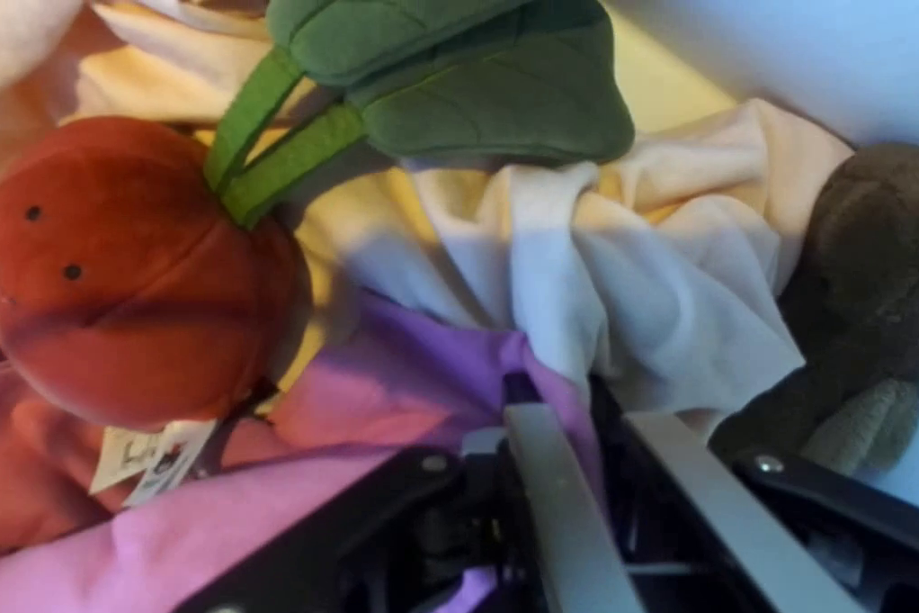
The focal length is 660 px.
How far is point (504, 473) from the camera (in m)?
0.117
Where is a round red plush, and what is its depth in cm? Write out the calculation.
Position in the image: (139, 293)
Opposite edges: (27, 378), (214, 196)
Span in pixels = sqrt((214 - 27)^2 + (378 - 196)^2) = 261 px
True span ≈ 6.2 cm
Depth = focal length * true span / span in pixels = 660 * 6.2 / 261 = 15.7 cm
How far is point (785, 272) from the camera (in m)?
0.180
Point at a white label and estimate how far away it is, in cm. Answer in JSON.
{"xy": [183, 439], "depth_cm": 17.7}
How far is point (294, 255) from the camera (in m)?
0.181
